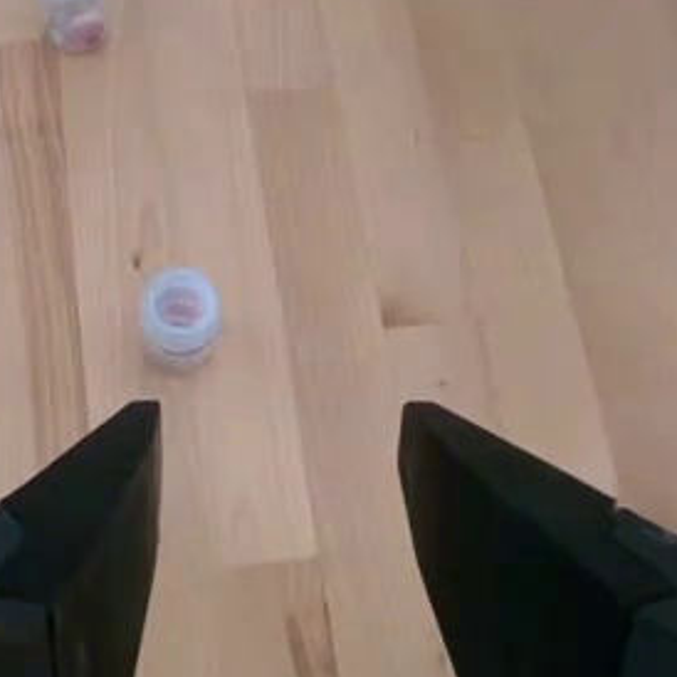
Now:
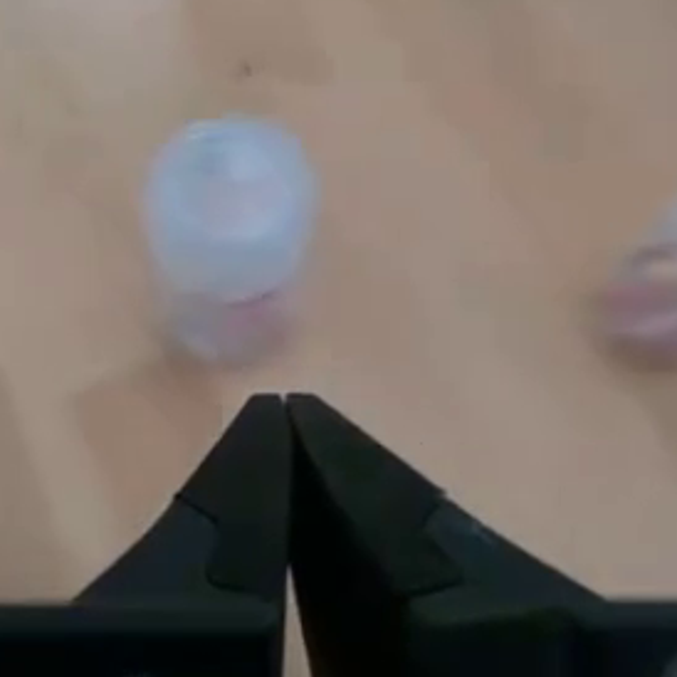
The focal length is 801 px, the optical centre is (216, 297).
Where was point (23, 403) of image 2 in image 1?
out of view
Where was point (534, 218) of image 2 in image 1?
[251, 31]
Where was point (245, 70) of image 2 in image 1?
out of view
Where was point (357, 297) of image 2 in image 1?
[143, 42]
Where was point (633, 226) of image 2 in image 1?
[300, 49]
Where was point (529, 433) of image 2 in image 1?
[197, 123]
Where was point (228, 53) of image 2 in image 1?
out of view
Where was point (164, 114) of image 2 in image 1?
out of view
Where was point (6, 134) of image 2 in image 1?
out of view
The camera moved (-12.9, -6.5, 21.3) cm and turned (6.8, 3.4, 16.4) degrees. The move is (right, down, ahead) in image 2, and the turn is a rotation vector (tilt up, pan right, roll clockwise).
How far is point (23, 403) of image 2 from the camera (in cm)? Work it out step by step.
Same point in image 1: out of view, so can't triangulate
Depth ≈ 20.0 cm
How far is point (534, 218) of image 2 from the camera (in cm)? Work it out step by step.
Same point in image 1: (251, 31)
Lens distortion: small
With the camera's turn undone = (251, 31) rotated by (-6.8, -3.4, -16.4) degrees = (143, 139)
Disparity in x = 143 − 534 = -391 px
Pixels from centre = 143 − 216 = -73 px
Depth = (focal length × move right − pixels from centre × move ahead) ÷ disparity = (801 × (-12.9) − (-73) × 21.3) ÷ (-391) = (-10332.9 − (-1554.9)) ÷ (-391) = -8778 ÷ (-391) = 22.5 cm
